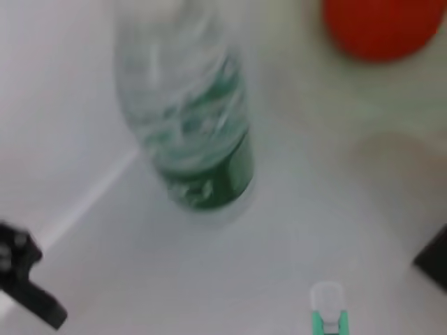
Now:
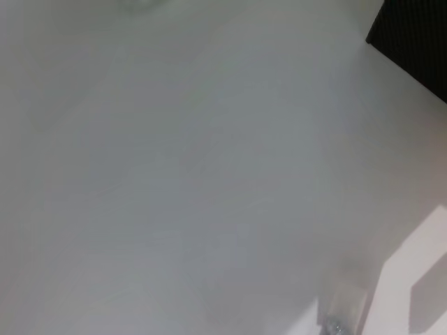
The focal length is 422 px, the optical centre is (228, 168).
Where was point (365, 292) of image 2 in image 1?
out of view
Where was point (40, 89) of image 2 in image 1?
[123, 289]
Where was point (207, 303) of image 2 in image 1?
out of view
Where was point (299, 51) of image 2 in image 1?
[354, 265]
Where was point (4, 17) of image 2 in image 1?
[98, 221]
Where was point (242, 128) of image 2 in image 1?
out of view
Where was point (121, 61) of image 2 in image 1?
[195, 266]
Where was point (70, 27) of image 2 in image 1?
[154, 233]
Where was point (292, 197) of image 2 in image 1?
out of view
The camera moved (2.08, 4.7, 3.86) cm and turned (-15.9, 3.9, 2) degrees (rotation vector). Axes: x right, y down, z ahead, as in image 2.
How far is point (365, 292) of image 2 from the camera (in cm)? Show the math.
In image 1: out of view, so can't triangulate
Depth by eye ≈ 20.6 cm
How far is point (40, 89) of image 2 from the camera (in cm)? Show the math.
In image 1: (123, 289)
Lens distortion: small
Without the rotation = (123, 289) rotated by (15.9, -3.9, -2) degrees = (99, 174)
Disparity in y = 174 − 89 = 85 px
Pixels from centre = 174 − 168 = 6 px
Depth = (focal length × move down − pixels from centre × move ahead) ÷ disparity = (422 × 4.7 − 6 × 3.86) ÷ 85 = (1983.4 − 23.16) ÷ 85 = 1960.24 ÷ 85 = 23.1 cm
